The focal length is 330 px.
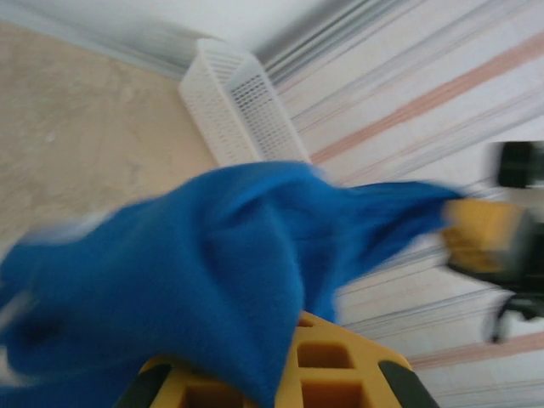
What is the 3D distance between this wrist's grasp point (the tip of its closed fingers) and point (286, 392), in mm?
39

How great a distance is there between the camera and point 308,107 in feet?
2.679

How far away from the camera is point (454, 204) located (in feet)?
0.775

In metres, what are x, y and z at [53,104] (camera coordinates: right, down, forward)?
(-0.270, -0.123, 0.412)

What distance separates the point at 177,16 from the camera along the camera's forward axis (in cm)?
63.0

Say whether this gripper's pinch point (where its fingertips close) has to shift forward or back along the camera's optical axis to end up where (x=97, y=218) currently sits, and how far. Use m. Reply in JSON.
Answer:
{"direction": "forward", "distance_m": 0.306}

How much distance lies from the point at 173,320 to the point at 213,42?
66.2cm

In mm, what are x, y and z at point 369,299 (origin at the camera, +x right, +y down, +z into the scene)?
(240, 233, 786)

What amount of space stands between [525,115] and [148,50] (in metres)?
0.746

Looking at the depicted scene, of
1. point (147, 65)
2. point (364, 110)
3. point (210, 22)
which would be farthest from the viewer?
point (364, 110)

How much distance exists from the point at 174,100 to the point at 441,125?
0.547 metres

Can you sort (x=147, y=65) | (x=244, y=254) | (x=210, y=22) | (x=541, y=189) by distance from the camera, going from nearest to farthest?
(x=244, y=254)
(x=541, y=189)
(x=147, y=65)
(x=210, y=22)

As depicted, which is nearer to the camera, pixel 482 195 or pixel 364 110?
pixel 482 195

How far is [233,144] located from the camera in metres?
0.612

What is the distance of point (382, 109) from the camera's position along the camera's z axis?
740 millimetres

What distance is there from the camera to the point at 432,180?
2.323ft

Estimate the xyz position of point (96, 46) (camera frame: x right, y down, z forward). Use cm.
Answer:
(-27.0, -24.4, 51.5)

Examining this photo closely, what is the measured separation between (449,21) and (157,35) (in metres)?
0.590

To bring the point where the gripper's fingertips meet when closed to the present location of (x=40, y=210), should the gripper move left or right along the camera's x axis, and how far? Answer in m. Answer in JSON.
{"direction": "left", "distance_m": 0.243}

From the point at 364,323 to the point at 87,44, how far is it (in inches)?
31.22

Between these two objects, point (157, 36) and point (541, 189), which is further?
point (157, 36)

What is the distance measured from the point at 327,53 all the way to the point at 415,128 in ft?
0.893

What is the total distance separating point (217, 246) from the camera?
77 millimetres

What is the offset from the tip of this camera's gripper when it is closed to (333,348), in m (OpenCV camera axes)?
(0.013, -0.003, -0.023)

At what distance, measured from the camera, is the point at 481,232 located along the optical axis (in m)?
0.228

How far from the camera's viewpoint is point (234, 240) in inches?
3.01
